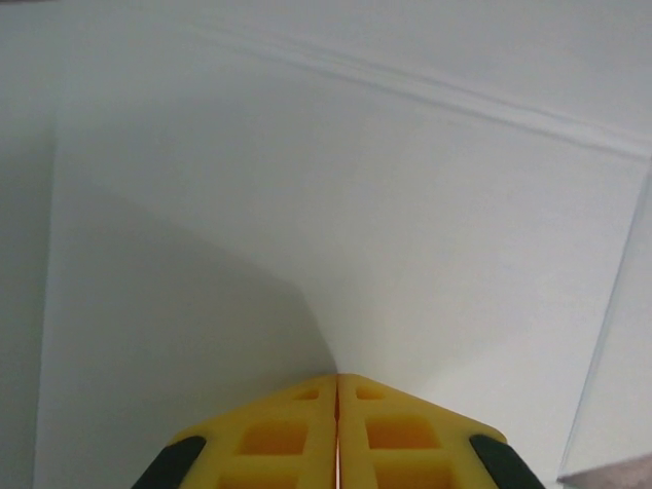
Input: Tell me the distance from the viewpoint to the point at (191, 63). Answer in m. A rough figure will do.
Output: About 0.07 meters.
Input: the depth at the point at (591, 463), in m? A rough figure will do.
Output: About 0.13 meters.
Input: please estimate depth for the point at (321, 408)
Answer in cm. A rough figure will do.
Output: About 7 centimeters.
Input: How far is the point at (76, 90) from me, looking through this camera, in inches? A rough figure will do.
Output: About 3 inches.
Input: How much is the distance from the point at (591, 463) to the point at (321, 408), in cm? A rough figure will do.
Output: About 11 centimeters.
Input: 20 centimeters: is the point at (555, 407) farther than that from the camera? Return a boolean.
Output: False
